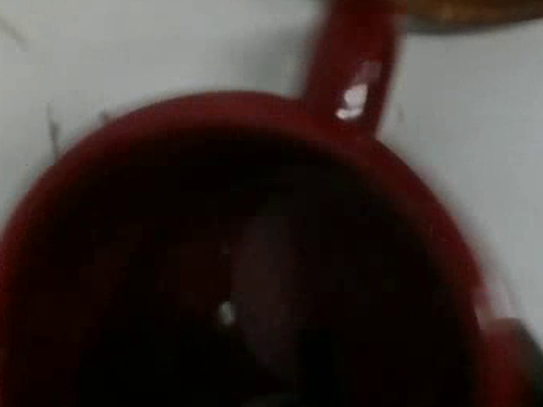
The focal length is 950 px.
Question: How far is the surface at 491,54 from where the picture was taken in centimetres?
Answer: About 23.9 centimetres.

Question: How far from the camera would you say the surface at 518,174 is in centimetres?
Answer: 23.9 centimetres or so.

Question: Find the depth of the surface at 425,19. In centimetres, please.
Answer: Approximately 23.2 centimetres.

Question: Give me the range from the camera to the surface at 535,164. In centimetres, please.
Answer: 23.8 centimetres or so.

